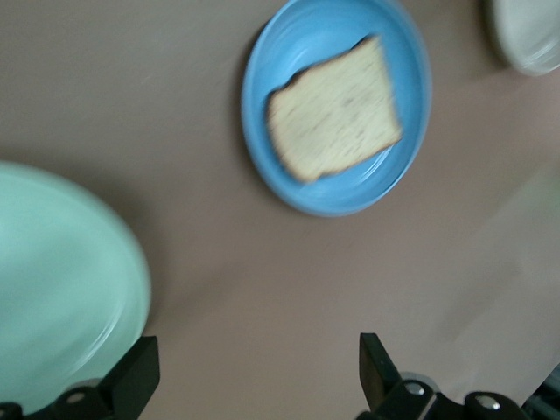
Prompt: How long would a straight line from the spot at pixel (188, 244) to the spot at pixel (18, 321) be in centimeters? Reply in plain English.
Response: Somewhere around 13.4 centimeters.

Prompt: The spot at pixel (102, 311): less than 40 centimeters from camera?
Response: Yes.

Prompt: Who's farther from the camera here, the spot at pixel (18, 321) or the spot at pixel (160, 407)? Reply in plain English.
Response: I think the spot at pixel (160, 407).

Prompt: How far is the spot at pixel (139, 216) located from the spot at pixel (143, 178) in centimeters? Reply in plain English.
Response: 3.2 centimeters or so.

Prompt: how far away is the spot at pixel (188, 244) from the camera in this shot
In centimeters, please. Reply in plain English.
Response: The depth is 30.0 centimeters.

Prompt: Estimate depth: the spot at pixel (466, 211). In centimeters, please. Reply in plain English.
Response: I'd estimate 45.5 centimeters.

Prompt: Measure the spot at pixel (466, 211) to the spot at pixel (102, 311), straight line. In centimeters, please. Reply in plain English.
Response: It's about 44.2 centimeters.

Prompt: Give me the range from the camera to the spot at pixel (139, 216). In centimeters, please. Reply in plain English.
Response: Roughly 27.6 centimeters.

